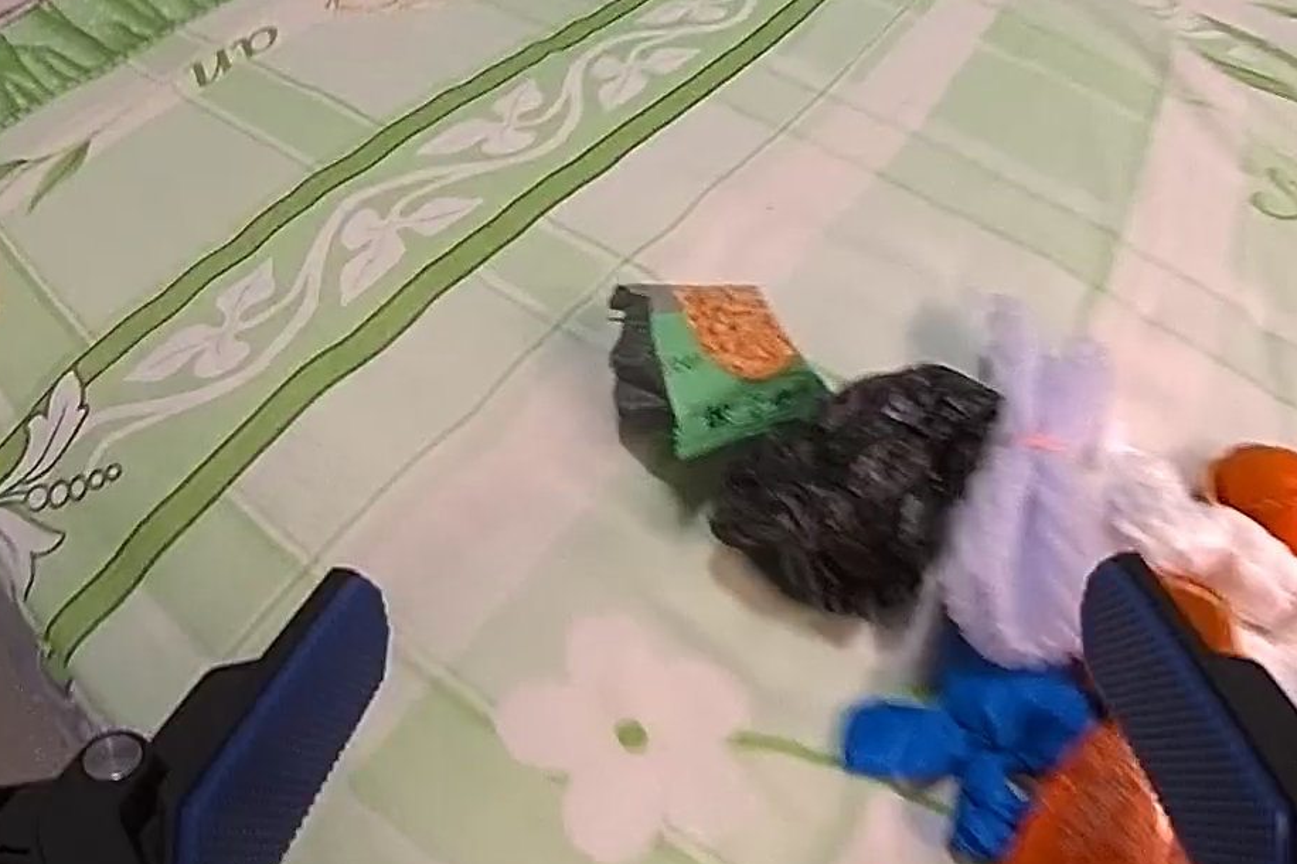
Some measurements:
| nearest pick (the black plastic bag at <838, 506>, the orange fruit at <1279, 487>) | the black plastic bag |
| the black plastic bag at <838, 506> - width | 0.057 metres |
| direct distance the black plastic bag at <838, 506>–the orange fruit at <1279, 487> | 0.182 metres |
